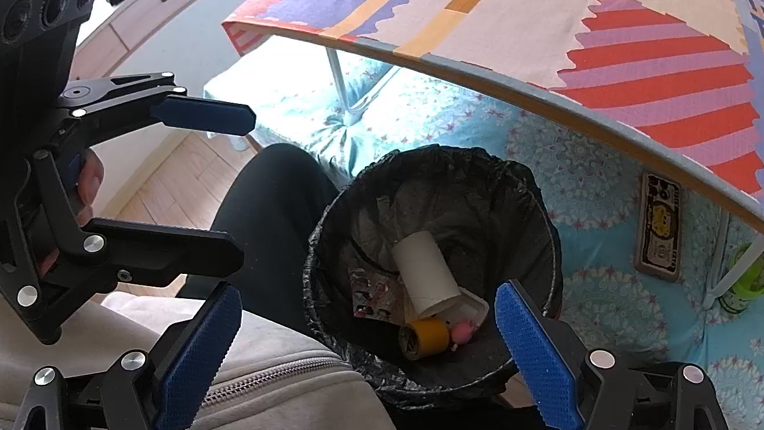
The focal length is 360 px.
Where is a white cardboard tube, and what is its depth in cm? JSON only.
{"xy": [431, 286], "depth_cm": 39.7}
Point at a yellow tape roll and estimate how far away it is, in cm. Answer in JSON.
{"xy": [422, 338], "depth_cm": 37.5}
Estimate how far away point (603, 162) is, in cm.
44.4
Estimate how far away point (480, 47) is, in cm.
25.6
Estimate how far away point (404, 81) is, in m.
0.642
